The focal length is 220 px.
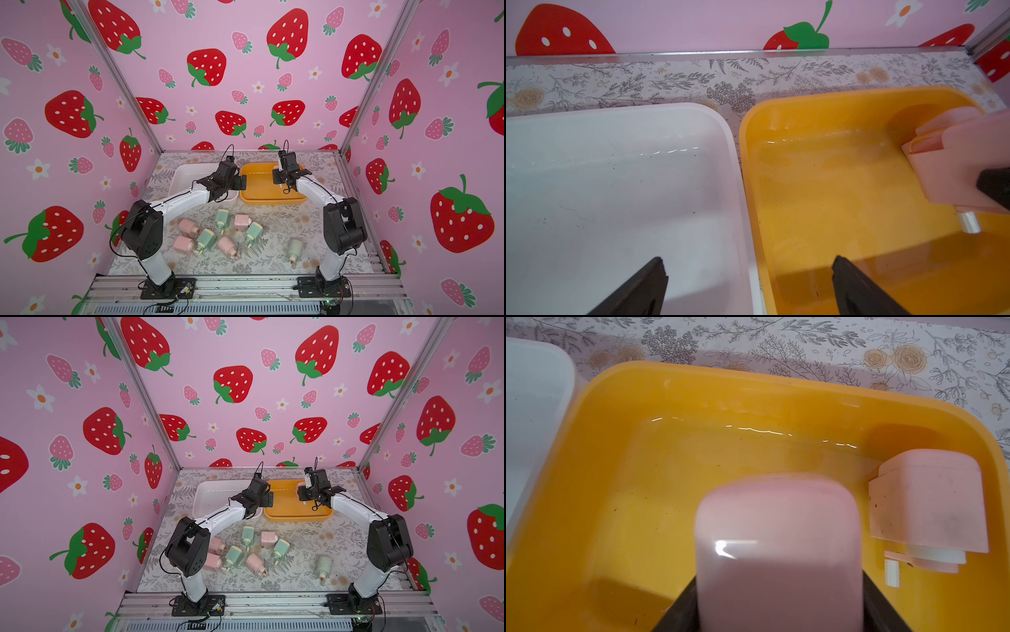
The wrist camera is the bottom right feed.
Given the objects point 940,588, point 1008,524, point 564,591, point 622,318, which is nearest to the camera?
point 1008,524

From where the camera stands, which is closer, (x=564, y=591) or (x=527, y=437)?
(x=564, y=591)

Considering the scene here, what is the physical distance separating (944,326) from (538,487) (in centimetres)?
45.1

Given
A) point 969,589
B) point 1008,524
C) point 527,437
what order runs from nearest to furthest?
point 1008,524 → point 969,589 → point 527,437

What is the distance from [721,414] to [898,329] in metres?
0.245

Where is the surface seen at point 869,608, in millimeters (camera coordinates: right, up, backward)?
(38, -43, -75)

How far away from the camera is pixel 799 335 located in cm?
27.2

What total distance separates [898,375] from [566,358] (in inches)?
13.79

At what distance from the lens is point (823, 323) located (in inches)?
10.67

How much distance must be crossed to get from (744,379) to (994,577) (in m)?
0.229

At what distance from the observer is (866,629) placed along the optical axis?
7.7 cm

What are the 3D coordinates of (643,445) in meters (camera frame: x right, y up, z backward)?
(-0.131, 0.033, -0.266)

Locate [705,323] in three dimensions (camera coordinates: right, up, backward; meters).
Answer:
(-0.071, 0.192, -0.295)

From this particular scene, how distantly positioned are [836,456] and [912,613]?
0.151 metres

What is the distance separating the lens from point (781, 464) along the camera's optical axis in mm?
238

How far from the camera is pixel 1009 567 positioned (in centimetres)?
13.3

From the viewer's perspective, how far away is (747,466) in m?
0.243

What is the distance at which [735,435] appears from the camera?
9.92 inches

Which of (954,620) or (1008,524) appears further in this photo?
(954,620)

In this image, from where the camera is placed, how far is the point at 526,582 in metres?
0.190

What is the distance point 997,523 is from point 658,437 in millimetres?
315

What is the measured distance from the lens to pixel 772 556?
0.073 meters
